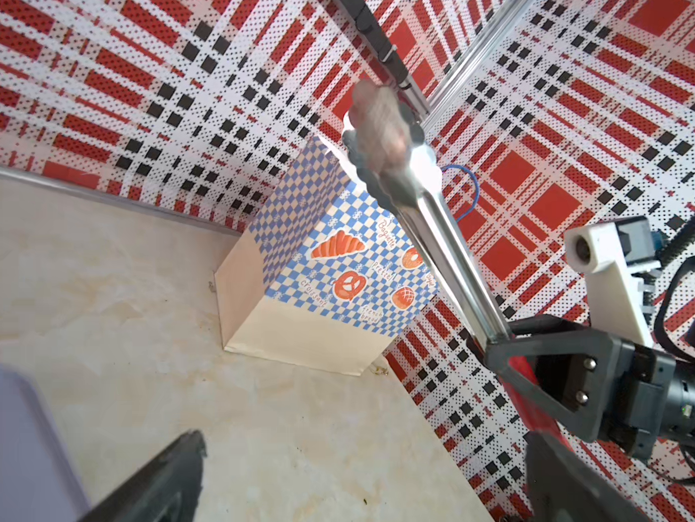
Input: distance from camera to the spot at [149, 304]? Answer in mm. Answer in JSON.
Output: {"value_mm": 444}
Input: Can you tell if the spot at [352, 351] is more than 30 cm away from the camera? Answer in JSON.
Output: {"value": true}
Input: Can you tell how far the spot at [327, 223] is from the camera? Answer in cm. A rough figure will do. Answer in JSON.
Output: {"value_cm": 41}
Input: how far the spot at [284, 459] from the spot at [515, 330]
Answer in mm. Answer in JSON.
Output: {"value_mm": 309}
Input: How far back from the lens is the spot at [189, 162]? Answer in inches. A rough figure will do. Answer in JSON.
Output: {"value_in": 25}
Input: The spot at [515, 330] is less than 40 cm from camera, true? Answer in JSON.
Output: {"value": true}
